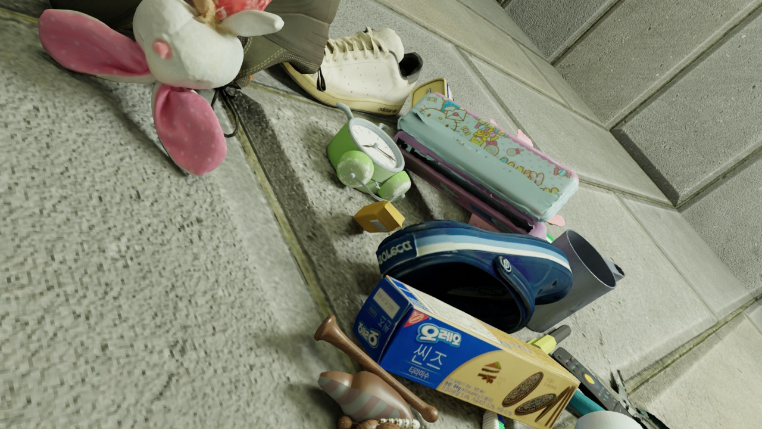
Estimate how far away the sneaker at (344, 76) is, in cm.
69.4
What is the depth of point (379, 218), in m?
0.49
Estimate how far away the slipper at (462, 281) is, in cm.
52.4
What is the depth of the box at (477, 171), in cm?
63.4
